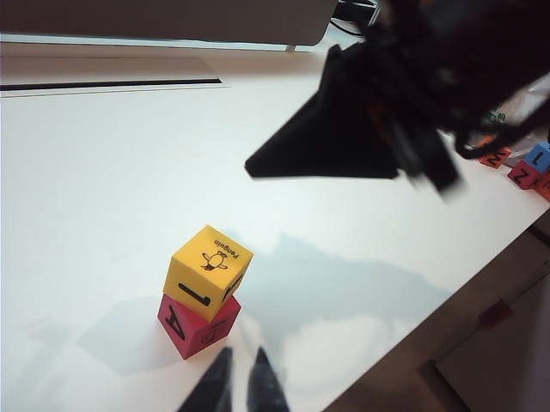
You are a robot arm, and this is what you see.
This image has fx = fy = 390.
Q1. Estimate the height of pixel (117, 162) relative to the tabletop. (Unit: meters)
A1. approximately 0.000 m

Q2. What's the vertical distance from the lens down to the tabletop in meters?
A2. approximately 0.350 m

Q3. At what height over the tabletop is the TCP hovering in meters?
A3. approximately 0.261 m

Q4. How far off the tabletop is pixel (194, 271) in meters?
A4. approximately 0.097 m

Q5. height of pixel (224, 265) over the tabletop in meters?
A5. approximately 0.098 m

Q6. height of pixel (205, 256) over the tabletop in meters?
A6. approximately 0.098 m

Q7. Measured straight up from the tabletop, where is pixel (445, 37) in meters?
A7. approximately 0.318 m

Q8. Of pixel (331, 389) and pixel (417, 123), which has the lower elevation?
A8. pixel (331, 389)

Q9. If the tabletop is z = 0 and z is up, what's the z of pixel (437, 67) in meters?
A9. approximately 0.306 m

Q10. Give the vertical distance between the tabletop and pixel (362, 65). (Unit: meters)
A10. approximately 0.290 m

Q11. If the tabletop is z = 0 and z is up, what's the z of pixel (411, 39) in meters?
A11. approximately 0.311 m

